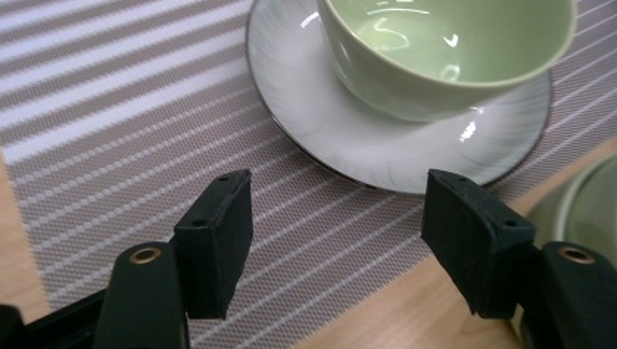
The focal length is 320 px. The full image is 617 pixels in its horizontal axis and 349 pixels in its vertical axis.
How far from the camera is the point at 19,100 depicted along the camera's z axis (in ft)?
0.60

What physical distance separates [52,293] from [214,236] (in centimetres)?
13.5

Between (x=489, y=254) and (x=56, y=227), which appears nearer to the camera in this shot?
(x=489, y=254)

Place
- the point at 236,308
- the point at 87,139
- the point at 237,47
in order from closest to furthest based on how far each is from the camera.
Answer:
the point at 236,308 → the point at 87,139 → the point at 237,47

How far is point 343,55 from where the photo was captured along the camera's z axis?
146 millimetres

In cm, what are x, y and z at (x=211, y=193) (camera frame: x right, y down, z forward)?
(-2.6, 0.5, 8.6)

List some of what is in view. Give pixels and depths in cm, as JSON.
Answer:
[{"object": "striped mat", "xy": [128, 109], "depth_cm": 18.7}, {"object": "green bowl", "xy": [438, 49], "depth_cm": 21.3}, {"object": "white saucer", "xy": [342, 137], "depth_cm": 18.6}]

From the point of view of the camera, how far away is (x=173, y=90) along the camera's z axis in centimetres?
19.4

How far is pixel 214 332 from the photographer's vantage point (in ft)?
0.50

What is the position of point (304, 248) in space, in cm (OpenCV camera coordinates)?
(-0.2, 3.9, 17.0)

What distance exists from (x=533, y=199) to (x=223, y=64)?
8.32 inches

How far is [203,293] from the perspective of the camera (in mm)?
73

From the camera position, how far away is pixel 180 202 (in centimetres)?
17.1

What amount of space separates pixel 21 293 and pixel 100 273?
0.113 feet

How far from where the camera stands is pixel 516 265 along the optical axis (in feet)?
0.23

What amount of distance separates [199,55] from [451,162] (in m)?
0.17

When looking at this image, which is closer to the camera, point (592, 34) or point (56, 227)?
point (56, 227)

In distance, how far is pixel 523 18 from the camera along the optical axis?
0.560 feet
